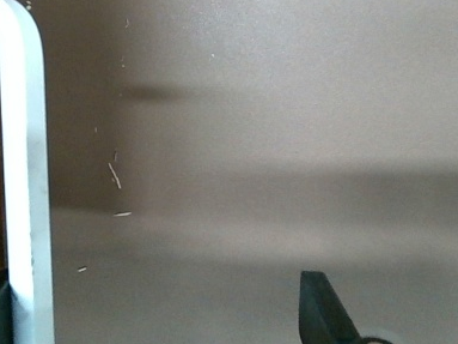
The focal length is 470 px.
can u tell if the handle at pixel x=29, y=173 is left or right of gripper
left
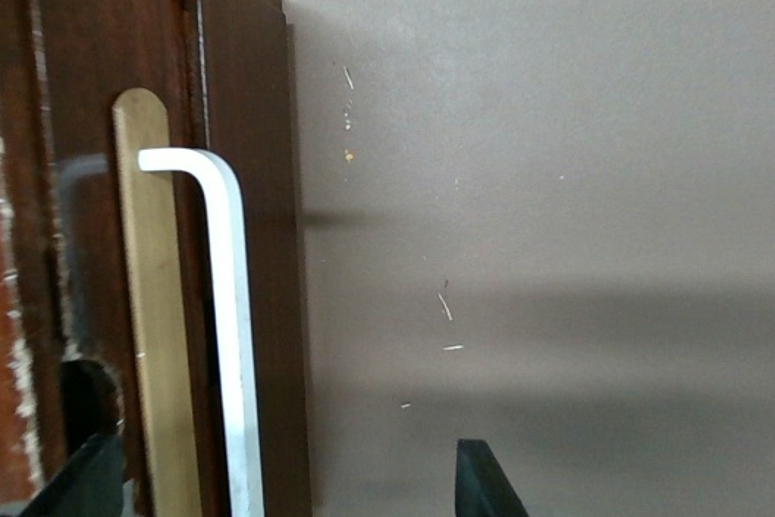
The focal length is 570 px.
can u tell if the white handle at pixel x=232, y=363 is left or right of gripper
left
